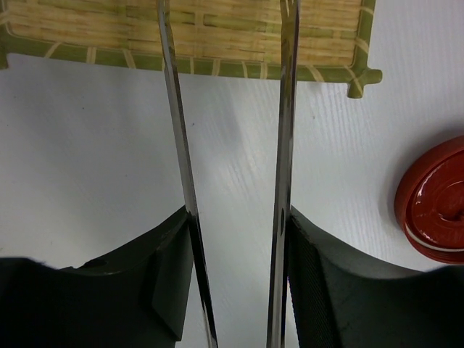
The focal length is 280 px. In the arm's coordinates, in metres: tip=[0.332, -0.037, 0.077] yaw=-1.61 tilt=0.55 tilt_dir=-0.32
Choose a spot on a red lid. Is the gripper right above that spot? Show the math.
Red lid: pixel (429, 199)
Going straight down, the gripper lands at: (223, 171)
Gap right in the image ≈ 0.172 m
Gap up in the image ≈ -0.034 m
Image right, in the arm's axes = (cos(yaw), sin(yaw)) = (cos(-1.61), sin(-1.61)) = (-0.039, -0.999)
Image up, in the arm's axes = (-sin(yaw), cos(yaw)) = (0.999, -0.039)
Move = gap right × image right + gap up × image up = 0.172 × (-0.039, -0.999) + (-0.034) × (0.999, -0.039) = (-0.041, -0.171) m
Goal = tip + move = (0.332, -0.037) + (-0.041, -0.171) = (0.291, -0.208) m
Distance to move = √((-0.041)² + (-0.171)²) = 0.176 m
Lined up (within 0.02 m)? 0.176 ≥ 0.02, so no
